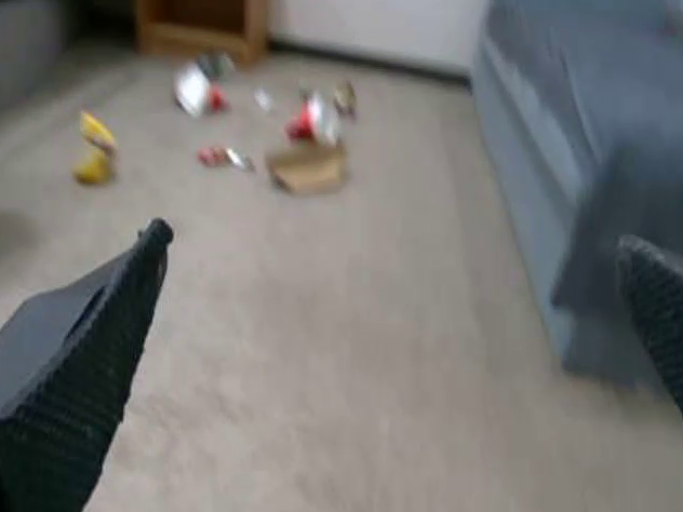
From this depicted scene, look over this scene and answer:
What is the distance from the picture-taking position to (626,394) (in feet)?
2.320

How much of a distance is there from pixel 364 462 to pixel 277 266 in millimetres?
366

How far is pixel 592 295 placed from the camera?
0.636 metres

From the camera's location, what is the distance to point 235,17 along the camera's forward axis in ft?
6.290

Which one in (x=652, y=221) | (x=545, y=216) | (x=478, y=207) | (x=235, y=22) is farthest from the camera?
(x=235, y=22)

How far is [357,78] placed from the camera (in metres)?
1.911

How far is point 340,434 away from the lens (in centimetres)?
60.5

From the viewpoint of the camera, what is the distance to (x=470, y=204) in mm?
1170

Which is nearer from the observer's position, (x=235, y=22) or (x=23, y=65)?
(x=23, y=65)

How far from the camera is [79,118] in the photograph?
128.1 cm

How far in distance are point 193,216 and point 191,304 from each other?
234 millimetres

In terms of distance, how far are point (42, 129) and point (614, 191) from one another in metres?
1.172

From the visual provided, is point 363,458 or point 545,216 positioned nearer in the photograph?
point 363,458

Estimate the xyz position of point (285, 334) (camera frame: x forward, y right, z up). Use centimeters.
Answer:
(74.0, -7.7, -8.2)

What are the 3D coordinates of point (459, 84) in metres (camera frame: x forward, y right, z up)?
(2.040, 0.462, 0.499)

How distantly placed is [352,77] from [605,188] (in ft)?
4.677

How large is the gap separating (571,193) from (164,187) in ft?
2.457

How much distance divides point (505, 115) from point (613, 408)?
0.664 m

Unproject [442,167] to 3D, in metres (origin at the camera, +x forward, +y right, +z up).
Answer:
(1.333, 0.258, 0.168)

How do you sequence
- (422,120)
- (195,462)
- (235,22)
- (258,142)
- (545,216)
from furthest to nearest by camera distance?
(235,22), (422,120), (258,142), (545,216), (195,462)

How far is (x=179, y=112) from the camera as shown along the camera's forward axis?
1408 millimetres

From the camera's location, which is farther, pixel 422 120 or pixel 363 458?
pixel 422 120

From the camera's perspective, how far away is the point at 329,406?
63.8cm
